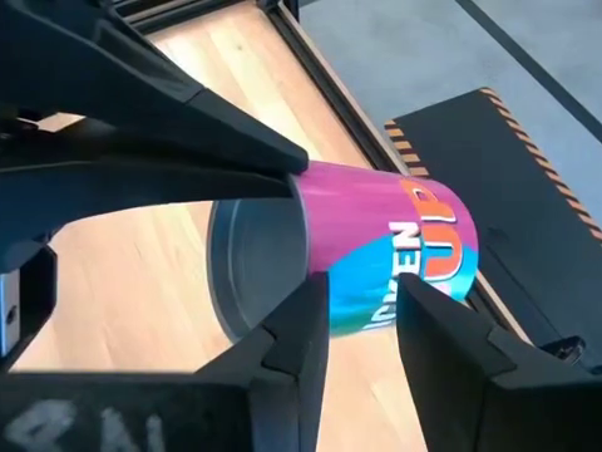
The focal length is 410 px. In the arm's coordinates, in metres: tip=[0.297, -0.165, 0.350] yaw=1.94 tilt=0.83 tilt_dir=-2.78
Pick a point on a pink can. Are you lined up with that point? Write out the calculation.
Pink can: pixel (385, 239)
Where the gripper would land, going straight down: (359, 299)
Offset right in the picture ≈ 0.009 m
Offset up in the picture ≈ 0.019 m
Picture right, in the arm's axes = (cos(yaw), sin(yaw)) = (cos(1.94), sin(1.94)) = (-0.361, 0.933)
Picture up, in the arm's axes = (-sin(yaw), cos(yaw)) = (-0.933, -0.361)
Move = offset right × picture right + offset up × picture up = 0.009 × (-0.361, 0.933) + 0.019 × (-0.933, -0.361) = (-0.021, 0.002) m
Target = tip + move = (0.297, -0.165) + (-0.021, 0.002) = (0.276, -0.163) m
Length of the move = √((-0.021)² + 0.002²) = 0.021 m
Lined up (within 0.02 m)? 0.021 ≥ 0.02, so no
